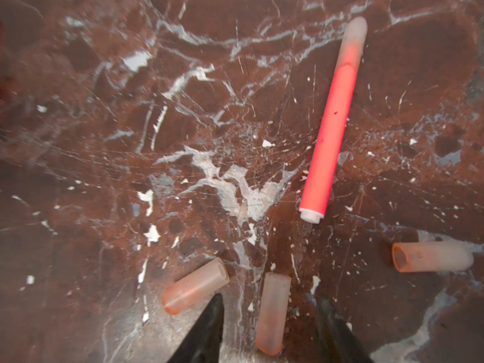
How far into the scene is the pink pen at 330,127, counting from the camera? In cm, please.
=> ~13.0cm.
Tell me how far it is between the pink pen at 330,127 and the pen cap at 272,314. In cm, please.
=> ~11.3cm.
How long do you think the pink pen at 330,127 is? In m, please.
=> ~0.135m.
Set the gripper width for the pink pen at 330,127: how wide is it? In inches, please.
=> ~0.6in.
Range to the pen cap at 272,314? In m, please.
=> ~0.125m.
